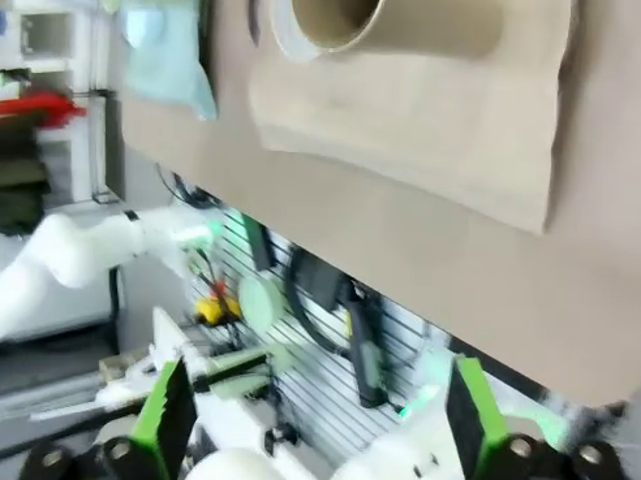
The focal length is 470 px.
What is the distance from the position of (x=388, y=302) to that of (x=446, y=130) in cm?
36.9

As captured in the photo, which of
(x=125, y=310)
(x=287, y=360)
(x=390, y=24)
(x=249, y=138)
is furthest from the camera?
(x=125, y=310)

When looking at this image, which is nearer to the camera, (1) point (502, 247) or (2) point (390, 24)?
(2) point (390, 24)

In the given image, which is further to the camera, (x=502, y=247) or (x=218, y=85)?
(x=218, y=85)

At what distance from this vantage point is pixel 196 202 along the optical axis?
1.07 m

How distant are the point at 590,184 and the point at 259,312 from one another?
2.336ft

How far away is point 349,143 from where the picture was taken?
0.50 m

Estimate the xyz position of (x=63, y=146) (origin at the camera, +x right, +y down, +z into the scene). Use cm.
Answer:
(-235.0, -85.6, 382.8)

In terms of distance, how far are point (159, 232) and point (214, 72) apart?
456mm

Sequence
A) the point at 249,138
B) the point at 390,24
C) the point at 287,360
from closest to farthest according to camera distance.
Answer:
the point at 390,24 < the point at 249,138 < the point at 287,360

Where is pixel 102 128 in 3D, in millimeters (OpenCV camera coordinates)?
(-2057, -1056, 4055)

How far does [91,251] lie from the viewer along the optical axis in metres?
0.90

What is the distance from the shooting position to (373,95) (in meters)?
0.46

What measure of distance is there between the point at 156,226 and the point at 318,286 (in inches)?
17.36

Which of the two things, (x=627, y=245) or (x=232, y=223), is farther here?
(x=232, y=223)

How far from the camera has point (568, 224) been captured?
34.0 centimetres

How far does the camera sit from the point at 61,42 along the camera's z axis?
3.48 m

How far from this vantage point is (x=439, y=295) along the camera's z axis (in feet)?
1.50

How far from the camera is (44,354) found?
4.23 metres

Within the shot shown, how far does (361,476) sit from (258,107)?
0.46 m

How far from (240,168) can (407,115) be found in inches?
13.10

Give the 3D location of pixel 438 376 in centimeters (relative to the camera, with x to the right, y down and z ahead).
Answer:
(16.8, 19.5, 64.1)

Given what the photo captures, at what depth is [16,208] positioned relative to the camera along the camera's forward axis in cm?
346.5
